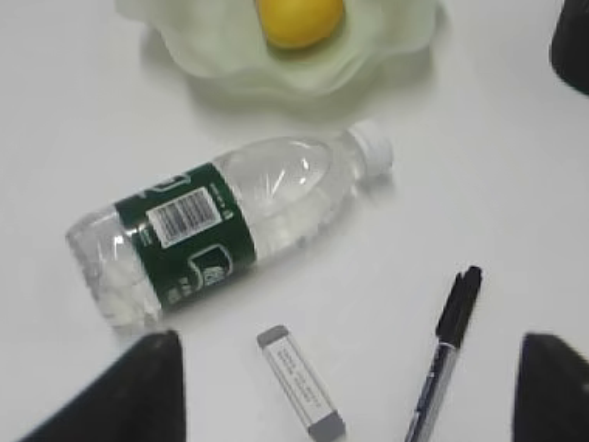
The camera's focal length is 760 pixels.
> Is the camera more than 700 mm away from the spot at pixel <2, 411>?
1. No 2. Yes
1.
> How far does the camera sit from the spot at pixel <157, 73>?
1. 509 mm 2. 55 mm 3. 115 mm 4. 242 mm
1.
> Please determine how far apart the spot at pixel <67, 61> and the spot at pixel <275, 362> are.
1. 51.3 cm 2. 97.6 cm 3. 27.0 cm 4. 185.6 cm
3.
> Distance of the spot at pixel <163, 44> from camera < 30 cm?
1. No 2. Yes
1.
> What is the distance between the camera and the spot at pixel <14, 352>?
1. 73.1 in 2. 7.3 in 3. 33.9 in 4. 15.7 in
4.
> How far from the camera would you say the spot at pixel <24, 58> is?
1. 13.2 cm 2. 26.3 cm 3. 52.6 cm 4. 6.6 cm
3.
